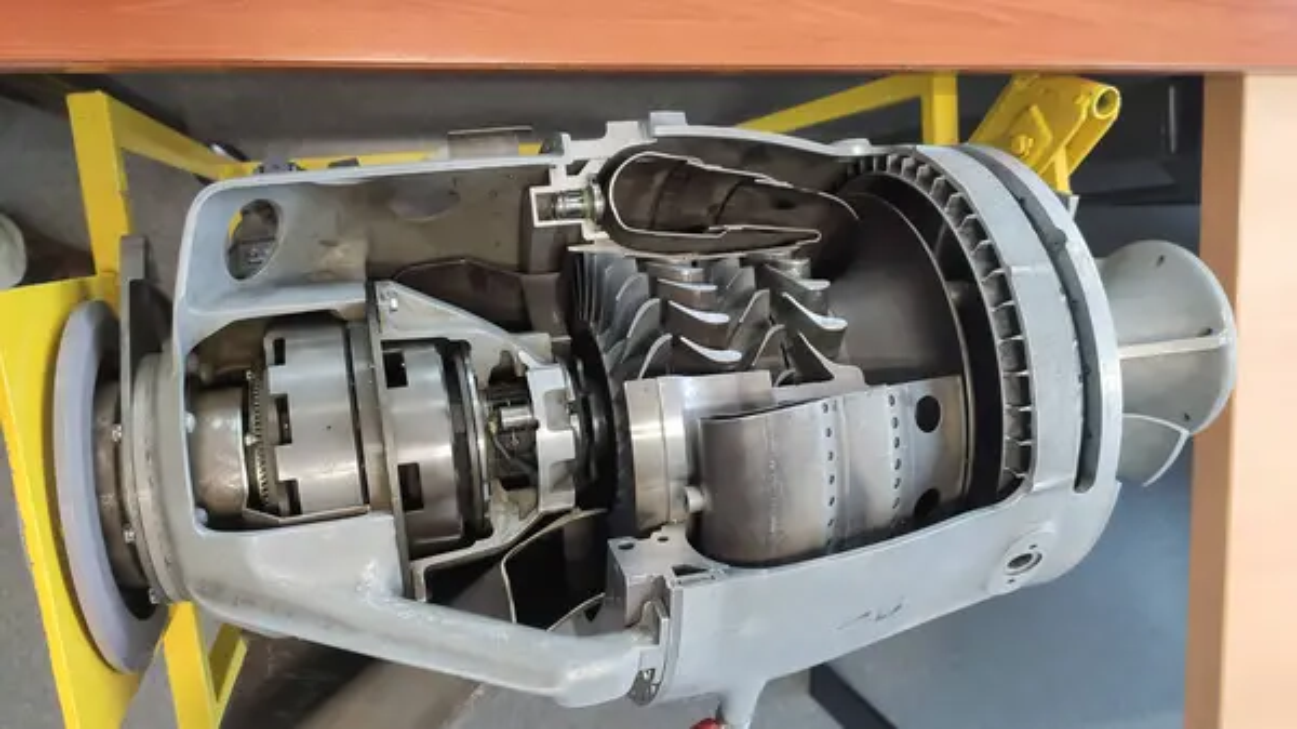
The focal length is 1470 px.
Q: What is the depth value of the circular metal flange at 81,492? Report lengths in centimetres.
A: 104.4 centimetres
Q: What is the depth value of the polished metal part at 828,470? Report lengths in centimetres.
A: 109.8 centimetres
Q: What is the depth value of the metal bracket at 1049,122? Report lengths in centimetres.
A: 142.5 centimetres
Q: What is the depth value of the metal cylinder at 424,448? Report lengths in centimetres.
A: 107.0 centimetres
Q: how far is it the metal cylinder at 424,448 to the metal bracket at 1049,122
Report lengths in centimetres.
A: 71.8 centimetres
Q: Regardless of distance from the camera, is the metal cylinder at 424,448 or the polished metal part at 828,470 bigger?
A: the polished metal part
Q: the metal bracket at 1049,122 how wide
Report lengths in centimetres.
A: 11.8 centimetres
